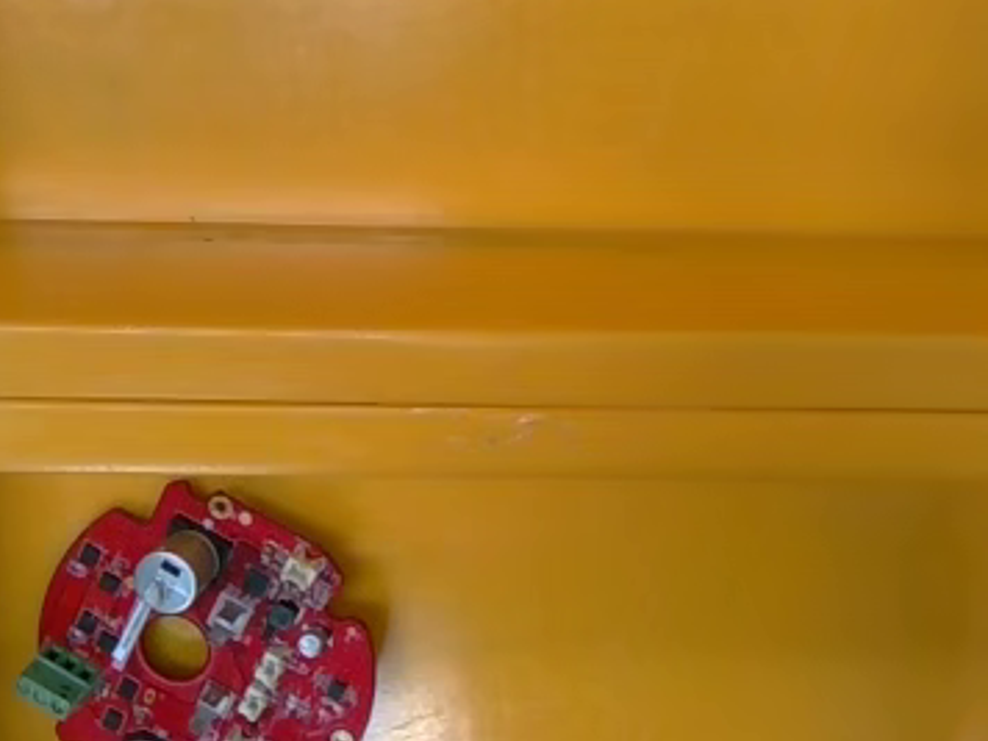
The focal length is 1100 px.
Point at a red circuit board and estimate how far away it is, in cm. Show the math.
Pixel: (270, 586)
Endpoints: (41, 611), (374, 660)
Apparent size = sqrt((374 - 41)^2 + (660 - 611)^2) = 337 px
Real size ≈ 9.0 cm
Distance from the camera = focal length * real size / apparent size = 1100 * 9.0 / 337 = 29.4 cm
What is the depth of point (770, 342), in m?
0.206
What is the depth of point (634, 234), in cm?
26.4
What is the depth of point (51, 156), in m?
0.257
